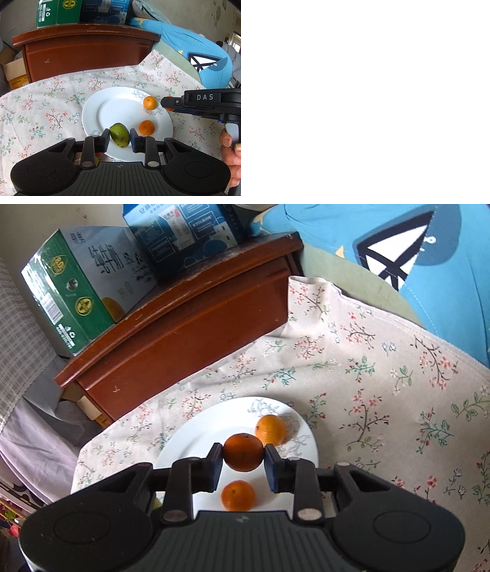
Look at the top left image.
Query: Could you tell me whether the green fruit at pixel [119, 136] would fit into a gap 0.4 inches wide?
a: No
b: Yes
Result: a
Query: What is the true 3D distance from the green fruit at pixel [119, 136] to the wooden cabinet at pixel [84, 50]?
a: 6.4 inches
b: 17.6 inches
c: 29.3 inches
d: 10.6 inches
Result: d
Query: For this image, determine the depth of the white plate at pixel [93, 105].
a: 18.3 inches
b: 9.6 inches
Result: b
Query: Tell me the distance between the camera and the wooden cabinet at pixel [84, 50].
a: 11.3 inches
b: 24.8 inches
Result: a
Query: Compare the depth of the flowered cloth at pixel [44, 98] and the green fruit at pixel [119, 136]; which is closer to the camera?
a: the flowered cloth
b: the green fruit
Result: b
